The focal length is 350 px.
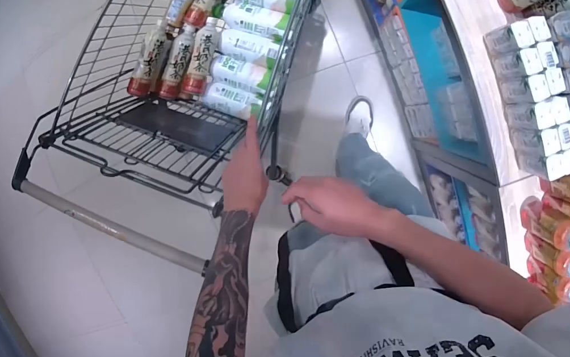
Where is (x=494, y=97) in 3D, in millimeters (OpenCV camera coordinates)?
(440, -187, 638)

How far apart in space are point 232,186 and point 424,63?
77.4 centimetres

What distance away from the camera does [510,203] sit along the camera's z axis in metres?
0.674

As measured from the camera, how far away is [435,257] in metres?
0.414

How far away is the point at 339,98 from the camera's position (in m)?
1.488

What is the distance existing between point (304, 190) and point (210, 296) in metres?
0.215

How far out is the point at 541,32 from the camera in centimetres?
48.6

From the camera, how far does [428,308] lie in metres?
0.354

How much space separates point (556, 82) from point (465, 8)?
24.7 cm

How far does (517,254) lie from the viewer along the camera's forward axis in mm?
691

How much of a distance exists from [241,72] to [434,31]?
589mm

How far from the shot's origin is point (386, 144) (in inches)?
59.54

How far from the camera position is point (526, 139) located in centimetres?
58.2

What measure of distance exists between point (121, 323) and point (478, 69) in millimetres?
1980

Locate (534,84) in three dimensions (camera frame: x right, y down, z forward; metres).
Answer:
(0.452, -0.191, 0.510)

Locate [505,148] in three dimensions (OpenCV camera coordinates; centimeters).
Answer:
(47.2, -7.8, 65.0)

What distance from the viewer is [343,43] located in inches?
57.05

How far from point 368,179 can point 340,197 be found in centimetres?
35.2

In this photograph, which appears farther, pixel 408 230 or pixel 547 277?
pixel 547 277
